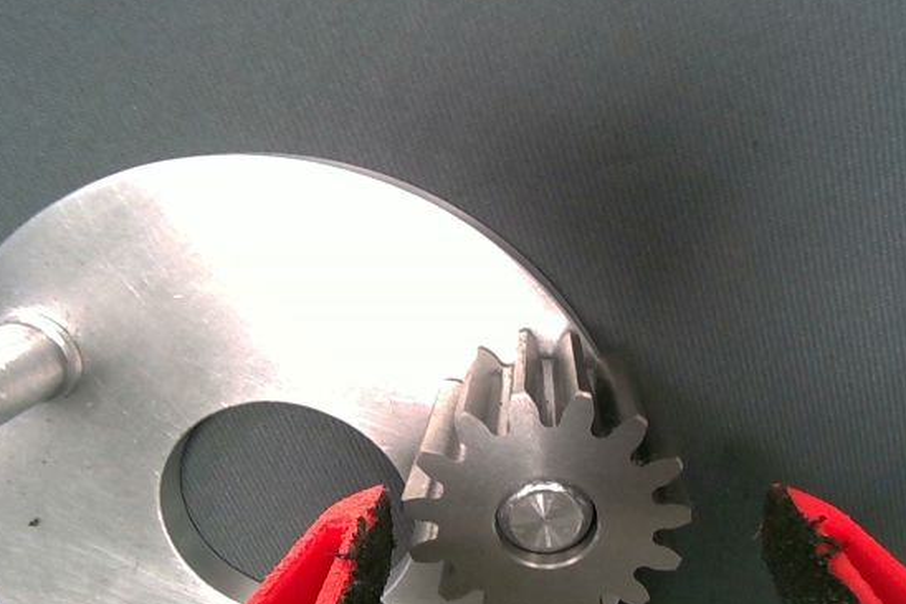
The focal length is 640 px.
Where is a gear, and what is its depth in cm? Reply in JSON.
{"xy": [548, 513], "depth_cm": 9.0}
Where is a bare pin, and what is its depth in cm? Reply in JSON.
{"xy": [22, 364], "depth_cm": 10.0}
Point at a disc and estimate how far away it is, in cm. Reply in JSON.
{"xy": [237, 280], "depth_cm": 10.3}
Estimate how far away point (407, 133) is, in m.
0.101
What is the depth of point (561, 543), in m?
0.092
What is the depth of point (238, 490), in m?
0.124
